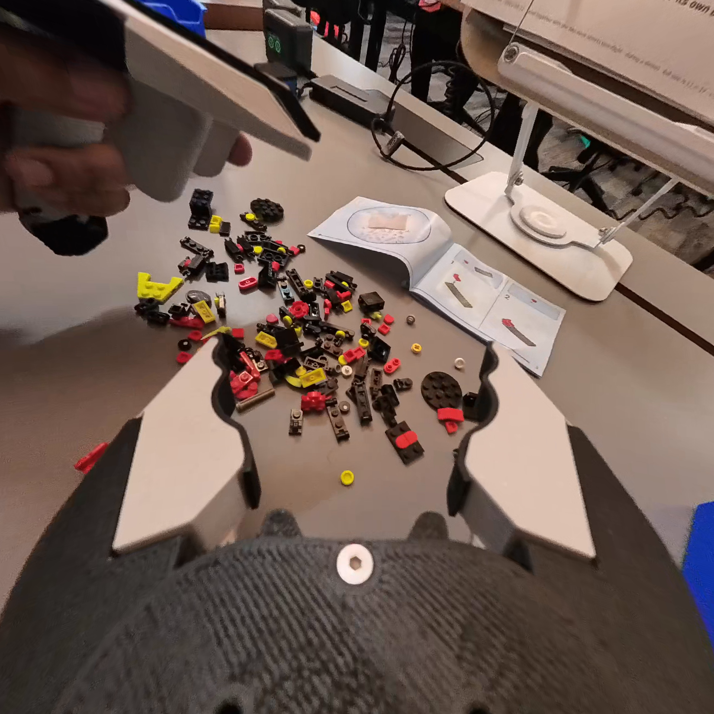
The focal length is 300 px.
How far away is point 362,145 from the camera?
0.420 metres

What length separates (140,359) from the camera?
196 millimetres

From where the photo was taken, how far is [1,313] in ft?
0.636

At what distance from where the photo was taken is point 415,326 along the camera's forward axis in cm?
25.9

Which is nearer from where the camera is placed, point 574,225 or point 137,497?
point 137,497

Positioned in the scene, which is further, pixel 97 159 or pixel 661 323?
pixel 661 323

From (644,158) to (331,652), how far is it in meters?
0.366

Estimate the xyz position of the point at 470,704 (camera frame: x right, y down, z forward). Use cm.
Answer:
(1.4, 4.3, 3.7)

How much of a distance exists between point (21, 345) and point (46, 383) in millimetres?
34

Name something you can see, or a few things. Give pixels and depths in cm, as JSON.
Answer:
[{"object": "grey table", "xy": [357, 173], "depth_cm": 37.9}, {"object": "instruction booklet", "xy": [444, 266], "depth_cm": 30.0}]

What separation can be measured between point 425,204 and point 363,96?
0.242 m

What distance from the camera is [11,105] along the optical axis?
12.5 centimetres

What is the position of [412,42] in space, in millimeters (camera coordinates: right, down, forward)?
(317, -1783, 1696)

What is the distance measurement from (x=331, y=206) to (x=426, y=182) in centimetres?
15.6

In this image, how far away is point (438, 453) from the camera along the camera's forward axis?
201 mm

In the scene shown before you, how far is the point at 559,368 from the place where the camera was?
0.265 metres

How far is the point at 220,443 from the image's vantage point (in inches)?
2.98

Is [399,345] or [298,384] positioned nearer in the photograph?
[298,384]
